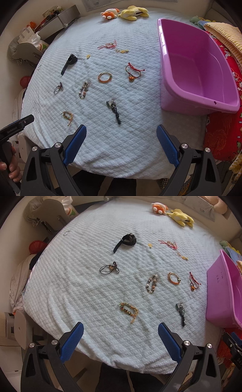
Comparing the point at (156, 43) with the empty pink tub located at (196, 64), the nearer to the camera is the empty pink tub located at (196, 64).
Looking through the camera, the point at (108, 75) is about 382 mm away.
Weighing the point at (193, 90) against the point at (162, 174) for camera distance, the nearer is the point at (162, 174).
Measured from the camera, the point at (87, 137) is 312 mm away.
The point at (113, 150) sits 285 mm from the camera.
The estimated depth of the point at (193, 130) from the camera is 258 mm.
